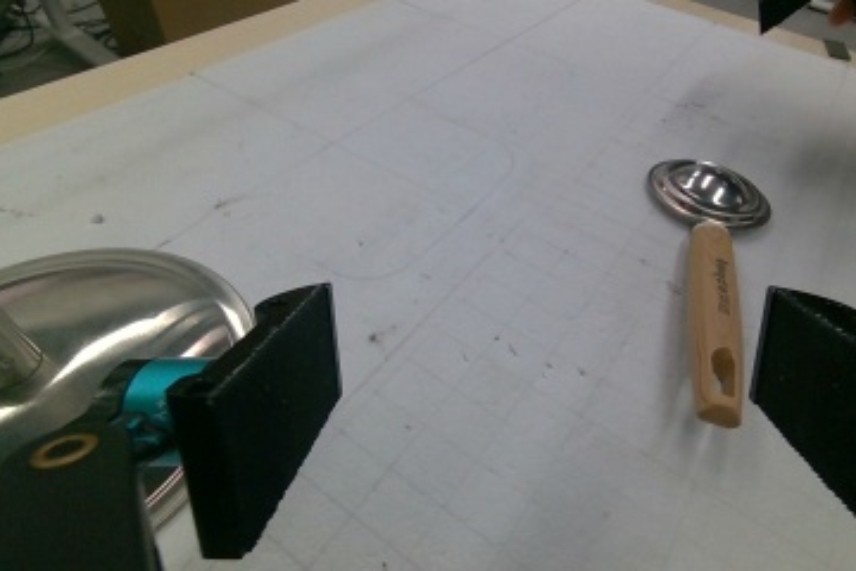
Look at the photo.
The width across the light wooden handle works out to two centimetres.
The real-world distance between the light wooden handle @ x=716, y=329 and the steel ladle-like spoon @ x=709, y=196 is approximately twelve centimetres.
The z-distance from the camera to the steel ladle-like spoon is thirty centimetres.
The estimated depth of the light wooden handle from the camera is twenty-one centimetres.
